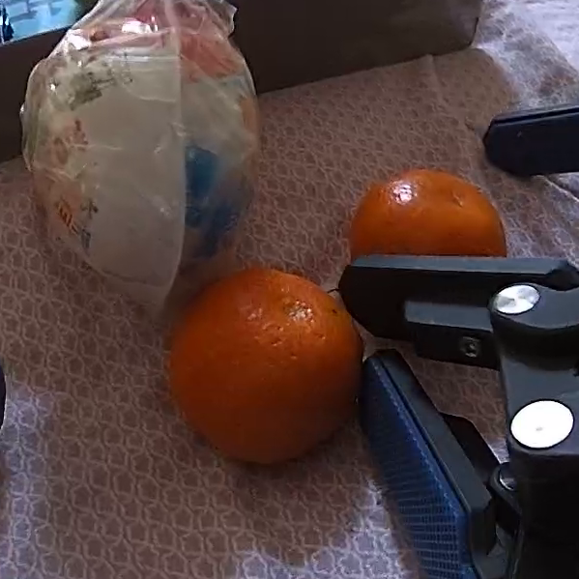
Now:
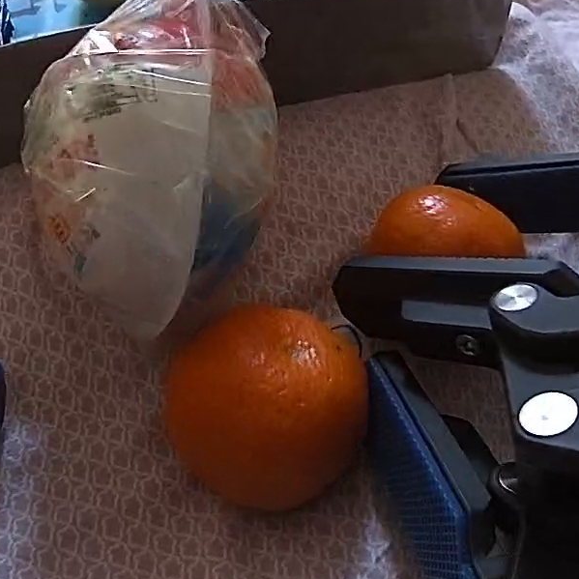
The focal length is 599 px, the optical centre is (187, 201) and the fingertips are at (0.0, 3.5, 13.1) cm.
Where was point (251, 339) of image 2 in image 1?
[250, 296]
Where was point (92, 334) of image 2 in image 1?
[98, 307]
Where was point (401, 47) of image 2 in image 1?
[381, 31]
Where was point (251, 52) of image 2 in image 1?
[219, 28]
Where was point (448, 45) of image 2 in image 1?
[427, 29]
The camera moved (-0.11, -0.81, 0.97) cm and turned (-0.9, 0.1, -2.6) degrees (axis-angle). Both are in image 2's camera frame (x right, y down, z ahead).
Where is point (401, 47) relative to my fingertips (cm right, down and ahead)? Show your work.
Match in image 1: (381, 31)
Lens distortion: too large to triangulate
Depth by eye ≈ 17.3 cm
Right of the camera ≈ 6.7 cm
Down from the camera ≈ -4.8 cm
From the fingertips = (right, down, depth) - fingertips = (6.7, -4.8, 17.3) - (0.0, 3.5, 13.1) = (6.7, -8.3, 4.2) cm
Between the fingers? no
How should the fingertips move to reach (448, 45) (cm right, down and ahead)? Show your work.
Match in image 1: (427, 29)
Lens distortion: too large to triangulate
Depth by eye ≈ 17.8 cm
Right of the camera ≈ 8.5 cm
Down from the camera ≈ -5.1 cm
From the fingertips = (right, down, depth) - fingertips = (8.5, -5.1, 17.8) - (0.0, 3.5, 13.1) = (8.5, -8.6, 4.7) cm
Between the fingers? no
